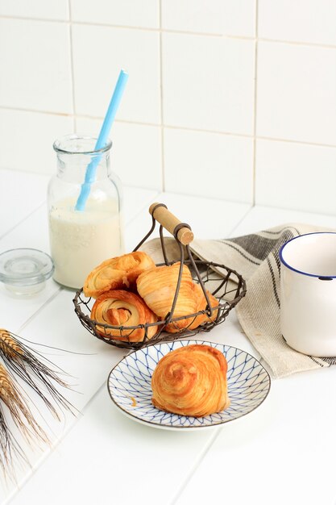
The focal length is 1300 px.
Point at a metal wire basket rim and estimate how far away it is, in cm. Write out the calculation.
Pixel: (175, 319)
Endpoints: (80, 317), (244, 285)
Span in pixels = √((244 - 80)² + (317 - 285)²) = 167 px
Physical span ≈ 18.0 cm
Distance = focal length · physical span / span in pixels = 1300 · 18.0 / 167 = 140.1 cm
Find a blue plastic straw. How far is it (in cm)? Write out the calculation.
Pixel: (102, 139)
Endpoints: (78, 209), (125, 72)
Span in pixels = √((125 - 78)² + (209 - 72)²) = 145 px
Physical span ≈ 16.2 cm
Distance = focal length · physical span / span in pixels = 1300 · 16.2 / 145 = 145.2 cm
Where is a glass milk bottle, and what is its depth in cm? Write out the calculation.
Pixel: (85, 223)
Endpoints: (78, 288), (85, 136)
Span in pixels = √((85 - 78)² + (288 - 136)²) = 152 px
Physical span ≈ 17.5 cm
Distance = focal length · physical span / span in pixels = 1300 · 17.5 / 152 = 149.7 cm
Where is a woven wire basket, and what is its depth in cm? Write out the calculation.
Pixel: (201, 276)
Endpoints: (94, 335), (223, 265)
Span in pixels = √((223 - 94)² + (335 - 265)²) = 147 px
Physical span ≈ 16.0 cm
Distance = focal length · physical span / span in pixels = 1300 · 16.0 / 147 = 141.5 cm
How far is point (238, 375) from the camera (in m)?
1.323
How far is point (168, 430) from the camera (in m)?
1.266
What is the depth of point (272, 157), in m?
1.698
